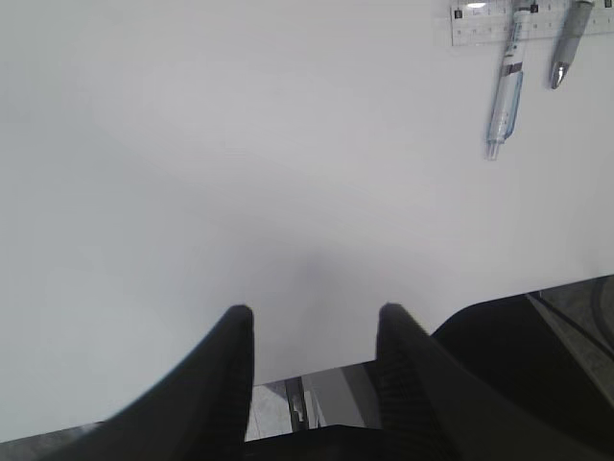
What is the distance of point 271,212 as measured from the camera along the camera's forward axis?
0.285 m

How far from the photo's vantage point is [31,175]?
0.268m

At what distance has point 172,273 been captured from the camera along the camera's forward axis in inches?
11.28

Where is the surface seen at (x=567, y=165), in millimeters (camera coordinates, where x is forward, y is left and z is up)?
(300, -164, 31)

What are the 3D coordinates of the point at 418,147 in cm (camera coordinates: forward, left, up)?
(28.7, -6.8, 4.1)

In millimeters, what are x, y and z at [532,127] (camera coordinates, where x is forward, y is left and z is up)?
(293, -139, 54)

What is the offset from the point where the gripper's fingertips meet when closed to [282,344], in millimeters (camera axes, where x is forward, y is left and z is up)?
(182, 18, -51)

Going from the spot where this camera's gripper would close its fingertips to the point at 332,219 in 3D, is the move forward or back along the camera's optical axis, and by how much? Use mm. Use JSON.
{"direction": "forward", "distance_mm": 170}

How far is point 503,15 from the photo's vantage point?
0.277m

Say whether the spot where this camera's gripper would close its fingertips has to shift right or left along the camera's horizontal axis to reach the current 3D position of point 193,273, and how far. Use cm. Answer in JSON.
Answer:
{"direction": "left", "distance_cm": 7.2}

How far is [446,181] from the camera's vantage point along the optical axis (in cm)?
29.3

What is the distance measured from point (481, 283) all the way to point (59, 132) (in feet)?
0.888

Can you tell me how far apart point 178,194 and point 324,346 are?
5.23 inches

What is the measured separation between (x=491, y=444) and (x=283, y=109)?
0.766 feet

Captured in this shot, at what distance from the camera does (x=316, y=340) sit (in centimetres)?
30.4

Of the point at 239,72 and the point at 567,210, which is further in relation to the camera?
the point at 567,210

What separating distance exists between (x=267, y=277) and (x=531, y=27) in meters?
0.215

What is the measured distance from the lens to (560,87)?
0.291 metres

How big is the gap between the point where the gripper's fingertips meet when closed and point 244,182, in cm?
17.2

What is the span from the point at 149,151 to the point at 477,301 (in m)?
0.226

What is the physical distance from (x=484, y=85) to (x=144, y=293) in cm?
24.0

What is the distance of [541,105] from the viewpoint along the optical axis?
291 millimetres

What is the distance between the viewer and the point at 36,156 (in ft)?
0.873
